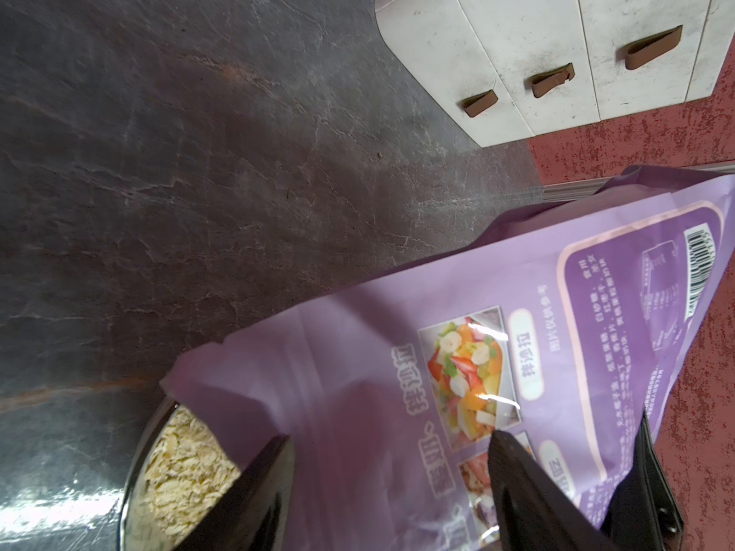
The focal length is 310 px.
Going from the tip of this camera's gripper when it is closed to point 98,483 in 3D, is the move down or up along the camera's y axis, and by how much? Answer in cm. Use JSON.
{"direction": "down", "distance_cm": 3.9}

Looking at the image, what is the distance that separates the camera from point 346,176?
260mm

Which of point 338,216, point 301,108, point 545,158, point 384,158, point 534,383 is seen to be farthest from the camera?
point 545,158

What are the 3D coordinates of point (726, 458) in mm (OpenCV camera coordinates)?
(616, 295, 484)

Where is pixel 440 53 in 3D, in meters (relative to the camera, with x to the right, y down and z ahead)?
(0.071, -0.198, 0.290)

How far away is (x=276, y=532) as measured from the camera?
85mm

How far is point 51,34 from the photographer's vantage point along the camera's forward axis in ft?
0.451

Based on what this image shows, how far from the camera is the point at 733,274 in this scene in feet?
1.778

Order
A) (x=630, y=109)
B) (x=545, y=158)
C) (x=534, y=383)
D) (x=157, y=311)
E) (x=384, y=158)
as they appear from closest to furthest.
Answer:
(x=534, y=383) < (x=157, y=311) < (x=384, y=158) < (x=630, y=109) < (x=545, y=158)

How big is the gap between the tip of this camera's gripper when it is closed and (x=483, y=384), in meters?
0.048

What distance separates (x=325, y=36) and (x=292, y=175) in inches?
4.29

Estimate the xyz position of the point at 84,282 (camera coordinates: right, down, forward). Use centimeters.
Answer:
(-12.4, 0.3, 14.7)

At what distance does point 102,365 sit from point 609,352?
0.741 ft

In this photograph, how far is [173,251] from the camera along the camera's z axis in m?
0.172

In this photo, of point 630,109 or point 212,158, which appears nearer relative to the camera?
point 212,158

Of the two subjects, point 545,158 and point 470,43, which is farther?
point 545,158

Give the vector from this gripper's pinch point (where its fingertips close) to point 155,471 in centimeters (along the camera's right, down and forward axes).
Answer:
(-9.5, 2.7, 4.2)

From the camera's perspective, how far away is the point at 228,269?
193 millimetres

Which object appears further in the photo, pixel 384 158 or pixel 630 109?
pixel 630 109

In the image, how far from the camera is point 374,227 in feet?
0.944

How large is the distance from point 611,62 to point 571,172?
54.9cm

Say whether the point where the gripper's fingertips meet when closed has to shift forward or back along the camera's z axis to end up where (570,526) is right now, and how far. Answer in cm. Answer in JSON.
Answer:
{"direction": "back", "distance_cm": 3.8}

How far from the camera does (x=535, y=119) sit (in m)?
0.372

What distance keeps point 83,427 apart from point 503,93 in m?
0.418

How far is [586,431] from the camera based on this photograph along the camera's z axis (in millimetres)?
128

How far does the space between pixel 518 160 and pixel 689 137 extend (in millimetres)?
329

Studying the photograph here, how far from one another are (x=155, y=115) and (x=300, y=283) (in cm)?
11.9
